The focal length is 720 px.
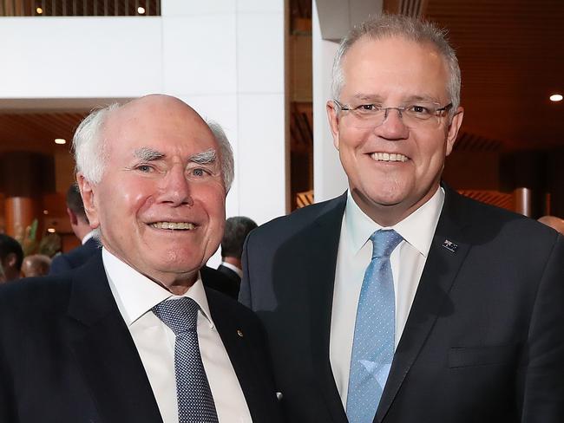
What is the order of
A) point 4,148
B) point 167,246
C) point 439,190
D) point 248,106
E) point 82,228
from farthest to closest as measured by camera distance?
point 4,148 → point 248,106 → point 82,228 → point 439,190 → point 167,246

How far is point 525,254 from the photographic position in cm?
181

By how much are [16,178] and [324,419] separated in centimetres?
1481

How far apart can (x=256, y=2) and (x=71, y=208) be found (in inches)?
185

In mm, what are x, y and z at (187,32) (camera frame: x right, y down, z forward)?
(-1071, -2039, 8188)

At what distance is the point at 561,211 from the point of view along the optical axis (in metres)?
14.7

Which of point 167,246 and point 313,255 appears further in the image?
point 313,255

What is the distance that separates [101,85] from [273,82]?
2.07 m

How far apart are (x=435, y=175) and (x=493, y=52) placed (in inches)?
246

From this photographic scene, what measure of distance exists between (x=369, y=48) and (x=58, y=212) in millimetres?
15527

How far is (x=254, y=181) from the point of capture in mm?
8023

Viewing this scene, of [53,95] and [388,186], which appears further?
[53,95]

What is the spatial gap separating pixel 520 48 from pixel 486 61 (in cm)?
58

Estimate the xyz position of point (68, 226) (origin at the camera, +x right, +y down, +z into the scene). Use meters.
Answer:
(-4.98, 0.35, 16.81)

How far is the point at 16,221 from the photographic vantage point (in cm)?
1545

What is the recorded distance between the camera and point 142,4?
14.2 meters

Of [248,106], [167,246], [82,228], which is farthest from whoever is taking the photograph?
[248,106]

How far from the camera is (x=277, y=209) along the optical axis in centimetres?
797

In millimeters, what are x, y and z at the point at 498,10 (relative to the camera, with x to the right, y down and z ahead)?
(1914, -1776, 6363)

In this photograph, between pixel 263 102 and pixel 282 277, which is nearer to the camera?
pixel 282 277

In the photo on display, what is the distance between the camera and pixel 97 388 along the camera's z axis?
56.2 inches

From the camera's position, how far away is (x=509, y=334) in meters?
1.75

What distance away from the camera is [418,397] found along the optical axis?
5.67ft
